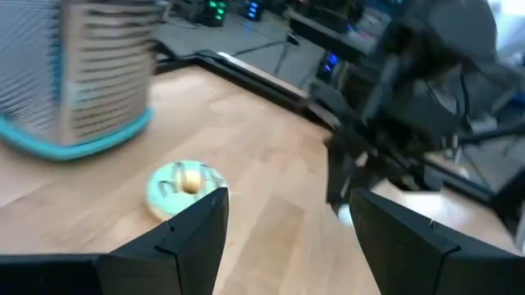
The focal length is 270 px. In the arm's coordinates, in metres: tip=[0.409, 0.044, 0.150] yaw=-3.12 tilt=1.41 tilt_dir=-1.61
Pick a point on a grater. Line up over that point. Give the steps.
Grater: pixel (77, 57)
Where the gripper would land: below the image
Error right in the image: about -0.164 m
Error up in the image: about 0.140 m
Image right, in the arm's axes = (cos(yaw), sin(yaw)) = (cos(-3.12), sin(-3.12)) = (-1.000, -0.022)
Image up, in the arm's axes = (-sin(yaw), cos(yaw)) = (0.022, -1.000)
Move = error right * image right + error up * image up = -0.164 * (-1.000, -0.022) + 0.140 * (0.022, -1.000) = (0.167, -0.136) m
Goal = tip + move = (0.409, 0.044) + (0.167, -0.136) = (0.576, -0.092) m
Distance to move = sqrt(0.167^2 + (-0.136)^2) = 0.215 m
Lined up already (within 0.02 m)? 0.215 >= 0.02, so no
